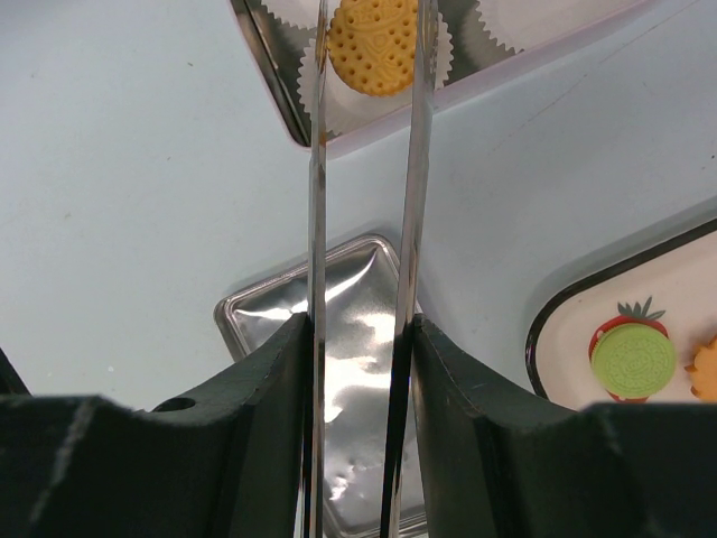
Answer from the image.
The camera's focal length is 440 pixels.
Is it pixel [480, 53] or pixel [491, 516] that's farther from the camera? Pixel [480, 53].
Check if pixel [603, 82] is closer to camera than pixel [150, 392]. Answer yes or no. Yes.
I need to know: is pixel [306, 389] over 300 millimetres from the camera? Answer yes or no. No.
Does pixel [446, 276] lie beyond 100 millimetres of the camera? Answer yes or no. Yes.
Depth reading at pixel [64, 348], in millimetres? 293 millimetres.
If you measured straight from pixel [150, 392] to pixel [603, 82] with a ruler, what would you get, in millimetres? 336 millimetres.
